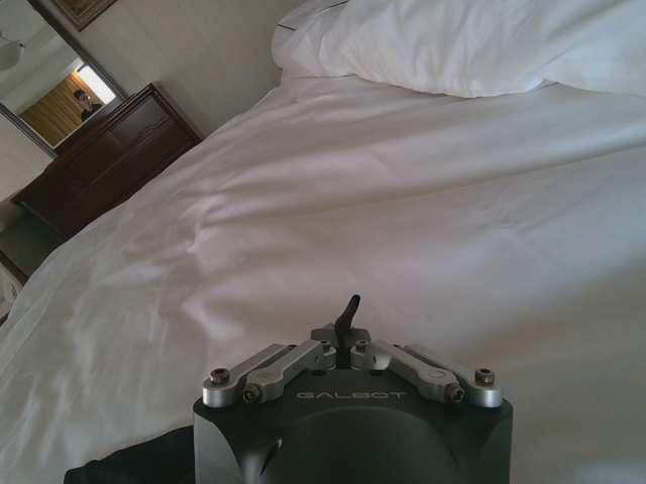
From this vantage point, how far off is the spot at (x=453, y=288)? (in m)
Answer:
About 0.25 metres
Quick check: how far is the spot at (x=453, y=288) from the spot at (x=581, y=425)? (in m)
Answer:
About 0.10 metres
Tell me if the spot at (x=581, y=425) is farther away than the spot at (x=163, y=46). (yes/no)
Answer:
No
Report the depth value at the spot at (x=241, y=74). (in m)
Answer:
About 3.01 metres
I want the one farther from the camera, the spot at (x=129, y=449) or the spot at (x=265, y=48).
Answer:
The spot at (x=265, y=48)
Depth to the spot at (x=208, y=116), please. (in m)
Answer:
About 3.07 metres
